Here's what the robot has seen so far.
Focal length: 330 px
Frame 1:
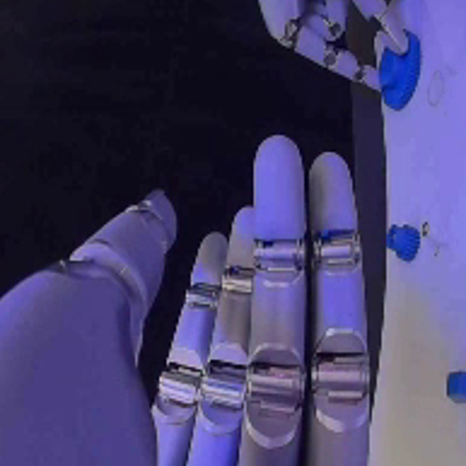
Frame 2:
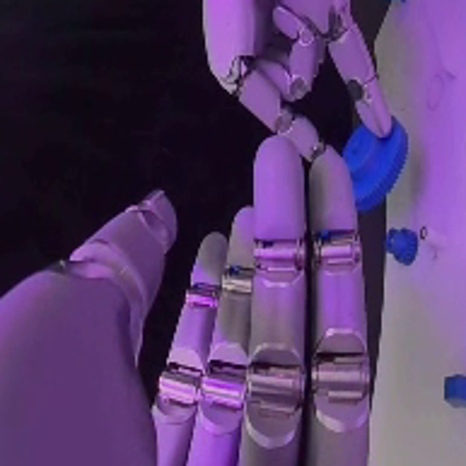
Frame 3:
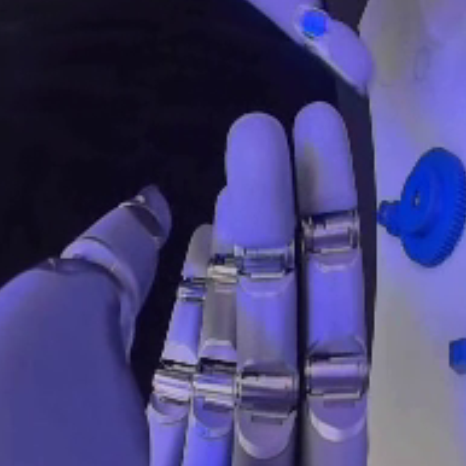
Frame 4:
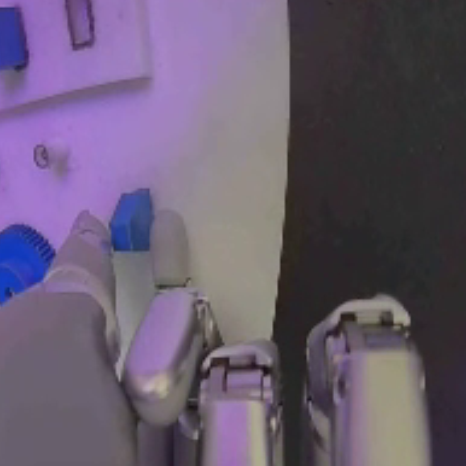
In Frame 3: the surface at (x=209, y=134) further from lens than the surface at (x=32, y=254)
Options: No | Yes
Yes

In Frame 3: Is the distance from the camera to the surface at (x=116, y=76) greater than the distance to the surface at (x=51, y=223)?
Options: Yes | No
Yes

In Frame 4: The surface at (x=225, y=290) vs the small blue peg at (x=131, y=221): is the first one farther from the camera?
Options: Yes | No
Yes

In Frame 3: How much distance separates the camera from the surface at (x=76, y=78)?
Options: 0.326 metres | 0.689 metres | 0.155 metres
0.689 metres

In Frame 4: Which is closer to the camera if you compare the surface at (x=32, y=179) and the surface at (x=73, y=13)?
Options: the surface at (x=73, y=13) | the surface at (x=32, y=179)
the surface at (x=73, y=13)

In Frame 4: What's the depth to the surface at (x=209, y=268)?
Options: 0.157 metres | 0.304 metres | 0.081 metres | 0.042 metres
0.157 metres

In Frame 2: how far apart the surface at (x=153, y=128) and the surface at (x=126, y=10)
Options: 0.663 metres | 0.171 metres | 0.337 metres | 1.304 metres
0.337 metres

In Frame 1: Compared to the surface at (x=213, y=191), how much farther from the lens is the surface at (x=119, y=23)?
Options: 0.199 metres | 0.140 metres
0.140 metres

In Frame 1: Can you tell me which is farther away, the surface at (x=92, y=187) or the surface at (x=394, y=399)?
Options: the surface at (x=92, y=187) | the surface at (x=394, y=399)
the surface at (x=92, y=187)

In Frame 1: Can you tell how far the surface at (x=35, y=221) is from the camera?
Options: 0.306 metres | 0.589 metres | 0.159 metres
0.589 metres

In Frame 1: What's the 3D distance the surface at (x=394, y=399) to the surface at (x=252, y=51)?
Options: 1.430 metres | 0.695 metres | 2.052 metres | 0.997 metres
0.695 metres

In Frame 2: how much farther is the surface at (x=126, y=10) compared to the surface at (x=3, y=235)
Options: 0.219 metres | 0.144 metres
0.219 metres

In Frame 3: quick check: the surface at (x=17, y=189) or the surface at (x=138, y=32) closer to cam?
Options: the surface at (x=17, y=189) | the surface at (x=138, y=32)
the surface at (x=17, y=189)

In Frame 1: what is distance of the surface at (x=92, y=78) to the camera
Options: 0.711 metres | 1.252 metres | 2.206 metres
0.711 metres

